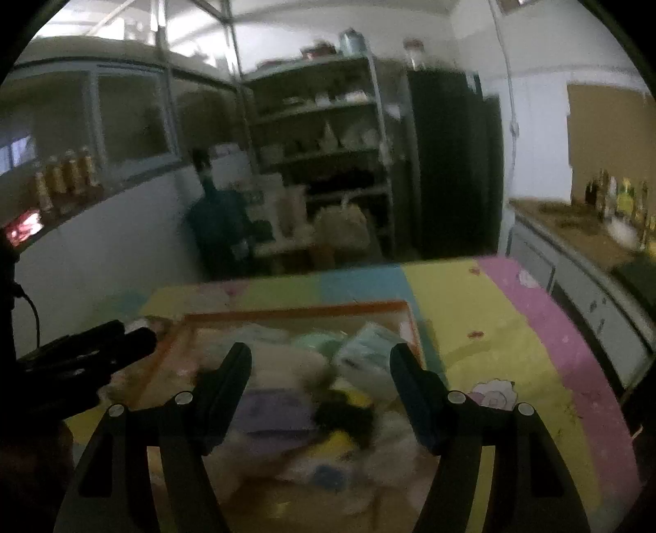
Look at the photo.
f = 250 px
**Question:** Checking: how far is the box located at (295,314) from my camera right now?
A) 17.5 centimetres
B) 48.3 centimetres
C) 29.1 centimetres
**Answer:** C

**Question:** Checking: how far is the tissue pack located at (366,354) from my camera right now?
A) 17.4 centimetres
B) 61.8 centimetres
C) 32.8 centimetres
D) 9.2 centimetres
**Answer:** A

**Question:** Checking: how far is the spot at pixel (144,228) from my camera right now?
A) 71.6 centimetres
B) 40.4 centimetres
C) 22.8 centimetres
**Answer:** A

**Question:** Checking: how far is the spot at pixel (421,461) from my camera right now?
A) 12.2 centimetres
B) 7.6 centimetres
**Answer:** A

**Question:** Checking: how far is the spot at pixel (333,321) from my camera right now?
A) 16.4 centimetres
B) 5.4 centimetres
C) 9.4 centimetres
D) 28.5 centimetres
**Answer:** D

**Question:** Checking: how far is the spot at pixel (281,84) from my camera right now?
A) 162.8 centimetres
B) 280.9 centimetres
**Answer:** A

